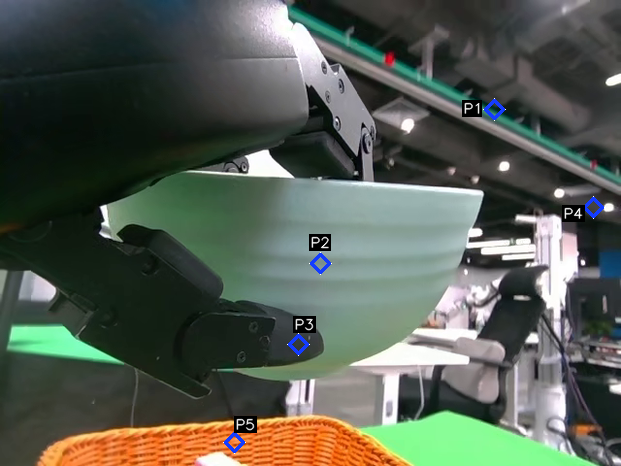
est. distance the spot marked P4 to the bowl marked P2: 6.9 m
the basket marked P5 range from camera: 0.4 m
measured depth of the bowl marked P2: 0.1 m
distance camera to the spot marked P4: 5.6 m
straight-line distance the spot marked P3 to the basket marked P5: 0.4 m
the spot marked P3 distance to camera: 0.1 m
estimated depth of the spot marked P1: 4.1 m
